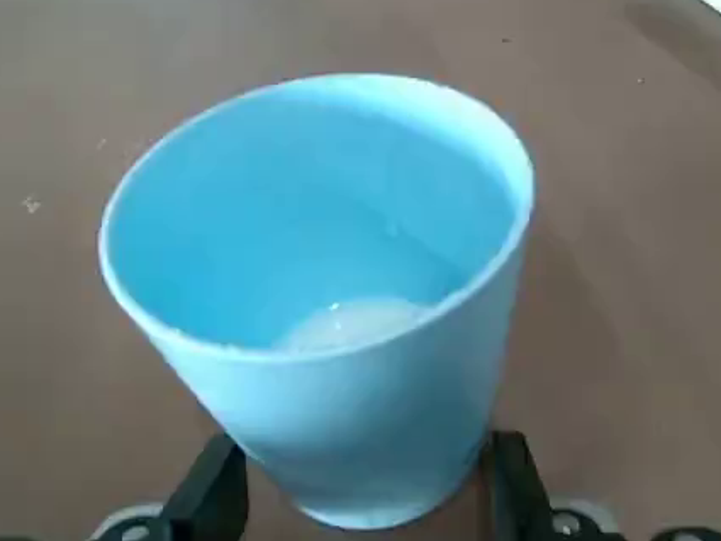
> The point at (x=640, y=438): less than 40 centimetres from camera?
Yes.
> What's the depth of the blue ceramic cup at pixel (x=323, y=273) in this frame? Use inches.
Depth: 6.6 inches.
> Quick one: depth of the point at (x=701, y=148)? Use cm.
It's 23.8 centimetres away.
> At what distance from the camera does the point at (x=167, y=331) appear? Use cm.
Roughly 9.7 centimetres.
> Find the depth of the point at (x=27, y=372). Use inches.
Its depth is about 8.2 inches.
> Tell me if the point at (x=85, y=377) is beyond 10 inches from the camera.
No.
